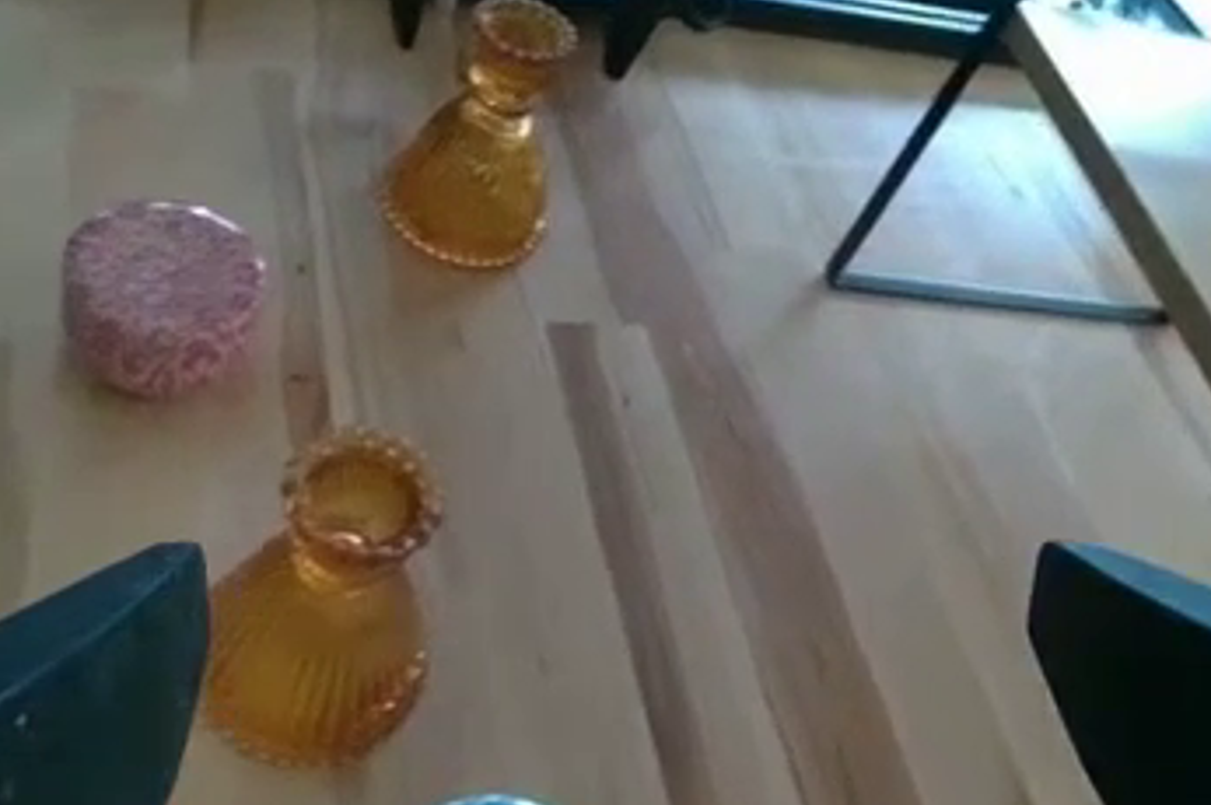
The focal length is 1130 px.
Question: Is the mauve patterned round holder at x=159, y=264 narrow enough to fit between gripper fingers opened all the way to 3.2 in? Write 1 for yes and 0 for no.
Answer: 1

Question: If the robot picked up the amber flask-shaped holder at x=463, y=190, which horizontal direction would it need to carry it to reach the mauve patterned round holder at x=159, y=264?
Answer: left

